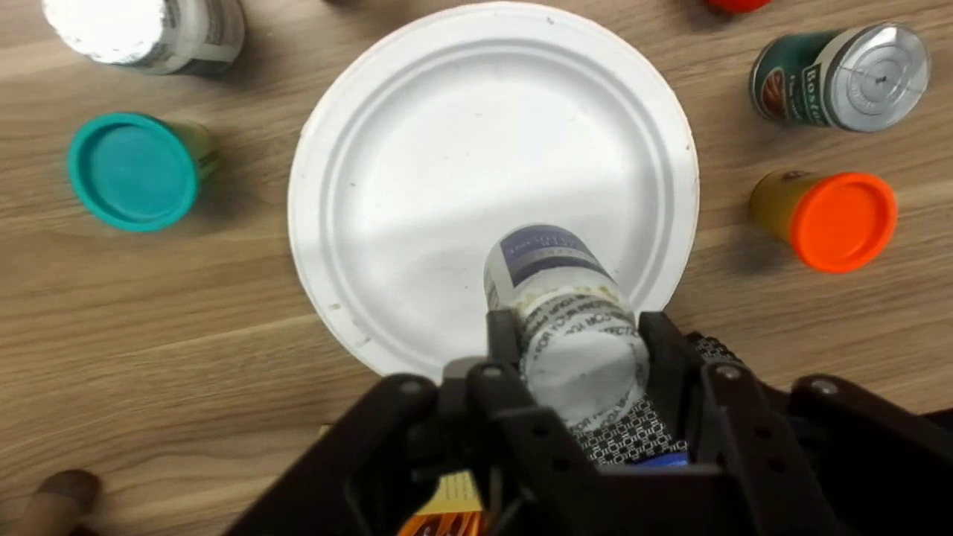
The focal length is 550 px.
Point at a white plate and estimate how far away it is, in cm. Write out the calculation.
Location: (501, 123)
Edges: (291, 243), (685, 118)
Apparent span = sqrt((685 - 291)**2 + (243 - 118)**2) = 413 px
Actual span ~ 21.2 cm
Distance = focal length * actual span / apparent span = 550 * 21.2 / 413 = 28.2 cm
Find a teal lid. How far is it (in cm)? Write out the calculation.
Location: (134, 173)
Edges: (88, 208), (176, 134)
Apparent span = sqrt((176 - 88)**2 + (208 - 134)**2) = 115 px
Actual span ~ 5.0 cm
Distance = focal length * actual span / apparent span = 550 * 5.0 / 115 = 23.9 cm
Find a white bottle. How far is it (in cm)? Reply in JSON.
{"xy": [150, 36], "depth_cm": 19.1}
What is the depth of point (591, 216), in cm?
31.3
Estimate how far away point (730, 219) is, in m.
0.323
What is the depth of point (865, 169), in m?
0.320
